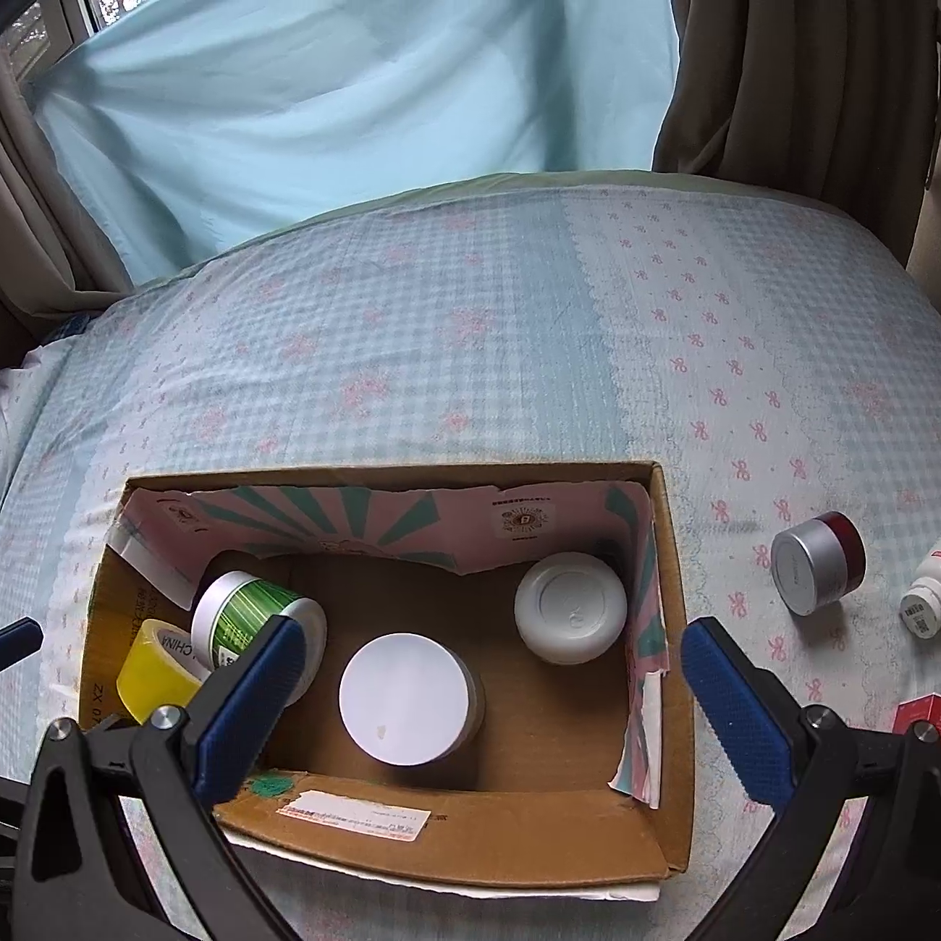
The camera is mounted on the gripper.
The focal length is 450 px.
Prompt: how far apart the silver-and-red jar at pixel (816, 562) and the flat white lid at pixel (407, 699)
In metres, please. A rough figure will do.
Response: about 0.22 m

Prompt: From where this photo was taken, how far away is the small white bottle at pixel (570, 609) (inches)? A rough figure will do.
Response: about 8 in

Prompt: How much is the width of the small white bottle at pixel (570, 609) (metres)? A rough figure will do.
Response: about 0.05 m

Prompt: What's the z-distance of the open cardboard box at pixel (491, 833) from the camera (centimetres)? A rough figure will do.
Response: about 15 cm

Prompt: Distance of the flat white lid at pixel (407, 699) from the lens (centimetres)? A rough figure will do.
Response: about 20 cm

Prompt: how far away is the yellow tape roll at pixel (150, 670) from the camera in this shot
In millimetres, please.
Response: about 165 mm

